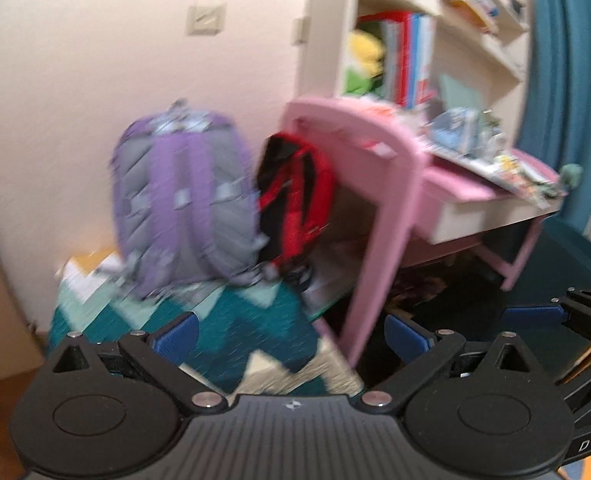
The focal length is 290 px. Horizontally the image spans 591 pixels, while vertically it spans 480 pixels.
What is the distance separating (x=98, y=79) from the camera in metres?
0.518

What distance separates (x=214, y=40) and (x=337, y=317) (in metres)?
0.853

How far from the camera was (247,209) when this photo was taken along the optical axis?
0.696m

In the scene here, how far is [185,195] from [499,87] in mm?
1509

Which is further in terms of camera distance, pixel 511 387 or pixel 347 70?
pixel 347 70

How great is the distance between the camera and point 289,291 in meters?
0.693

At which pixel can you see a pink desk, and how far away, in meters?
[392,180], 0.461 meters

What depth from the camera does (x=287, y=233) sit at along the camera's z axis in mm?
667

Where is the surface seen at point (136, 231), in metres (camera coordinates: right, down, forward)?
(-0.359, -0.019, 0.586)

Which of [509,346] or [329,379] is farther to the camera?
[329,379]

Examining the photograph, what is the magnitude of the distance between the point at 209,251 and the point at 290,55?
1.907ft

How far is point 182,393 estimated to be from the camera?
0.062 metres

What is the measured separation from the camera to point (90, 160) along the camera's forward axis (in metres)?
0.606

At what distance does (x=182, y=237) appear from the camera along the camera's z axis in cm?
62.0

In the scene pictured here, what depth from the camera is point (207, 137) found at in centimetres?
62.6

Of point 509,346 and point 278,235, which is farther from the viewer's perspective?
point 278,235

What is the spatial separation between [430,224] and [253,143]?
551 mm

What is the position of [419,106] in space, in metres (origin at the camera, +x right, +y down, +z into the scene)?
(0.351, -0.378, 0.710)
